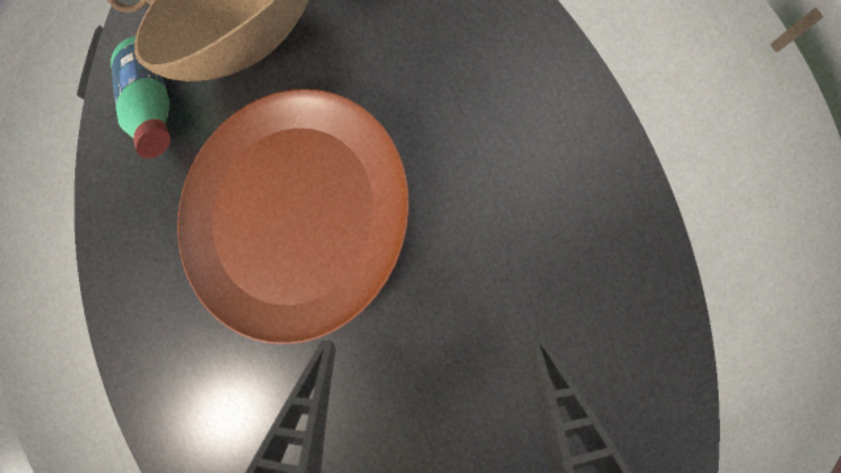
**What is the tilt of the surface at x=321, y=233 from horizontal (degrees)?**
0

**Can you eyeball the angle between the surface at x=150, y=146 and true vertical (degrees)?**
0

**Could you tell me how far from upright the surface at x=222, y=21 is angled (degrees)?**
48

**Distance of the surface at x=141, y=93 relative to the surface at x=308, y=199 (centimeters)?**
17.4

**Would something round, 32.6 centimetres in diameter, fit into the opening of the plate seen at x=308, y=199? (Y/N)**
N

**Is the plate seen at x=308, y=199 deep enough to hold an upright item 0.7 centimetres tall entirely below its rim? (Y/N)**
Y

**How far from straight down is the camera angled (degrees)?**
7

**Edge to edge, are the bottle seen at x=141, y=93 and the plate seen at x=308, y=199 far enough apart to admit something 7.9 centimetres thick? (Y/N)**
N

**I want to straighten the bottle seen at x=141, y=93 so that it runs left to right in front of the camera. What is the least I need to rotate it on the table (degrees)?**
52

